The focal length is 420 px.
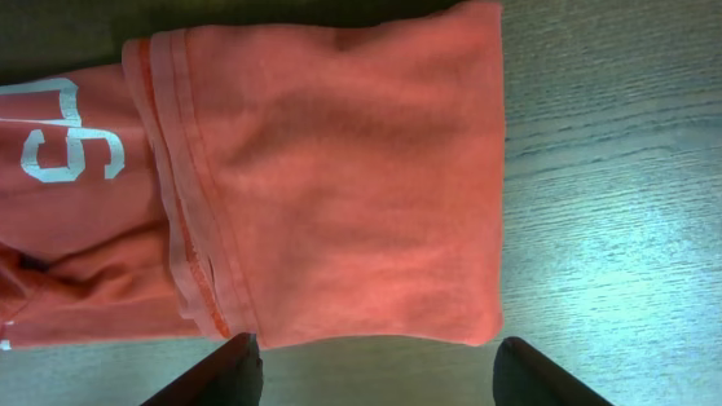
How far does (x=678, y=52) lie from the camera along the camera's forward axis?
0.600ft

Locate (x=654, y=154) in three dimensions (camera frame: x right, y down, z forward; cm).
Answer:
(14.5, -2.4, 20.1)

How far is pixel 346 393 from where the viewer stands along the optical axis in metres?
0.276

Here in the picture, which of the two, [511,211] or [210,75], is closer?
[210,75]

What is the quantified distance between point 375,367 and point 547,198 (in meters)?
0.148

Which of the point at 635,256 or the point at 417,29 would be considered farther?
the point at 635,256

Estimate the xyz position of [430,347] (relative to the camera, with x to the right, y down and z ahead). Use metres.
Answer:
(0.043, 0.089, 0.257)

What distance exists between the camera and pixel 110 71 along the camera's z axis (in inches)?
7.90

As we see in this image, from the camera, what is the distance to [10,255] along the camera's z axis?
23.4 cm

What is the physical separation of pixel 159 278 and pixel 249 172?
0.301ft

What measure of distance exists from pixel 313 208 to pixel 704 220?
0.203m

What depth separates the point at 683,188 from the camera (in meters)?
0.206

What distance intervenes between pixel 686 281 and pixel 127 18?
1.050 feet

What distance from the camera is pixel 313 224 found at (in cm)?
19.9

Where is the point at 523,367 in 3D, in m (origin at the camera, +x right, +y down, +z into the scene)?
(0.030, 0.031, 0.076)

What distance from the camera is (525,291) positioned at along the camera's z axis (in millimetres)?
236

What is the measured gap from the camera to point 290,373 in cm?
27.3

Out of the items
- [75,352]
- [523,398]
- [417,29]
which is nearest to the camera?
[523,398]

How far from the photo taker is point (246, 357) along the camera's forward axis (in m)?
0.087

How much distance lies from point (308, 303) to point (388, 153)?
0.086 metres

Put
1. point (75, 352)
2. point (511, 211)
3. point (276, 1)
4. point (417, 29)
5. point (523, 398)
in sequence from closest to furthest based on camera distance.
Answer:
point (523, 398)
point (417, 29)
point (276, 1)
point (511, 211)
point (75, 352)

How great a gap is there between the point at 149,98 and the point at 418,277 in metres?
0.146

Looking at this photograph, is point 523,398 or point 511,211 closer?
point 523,398
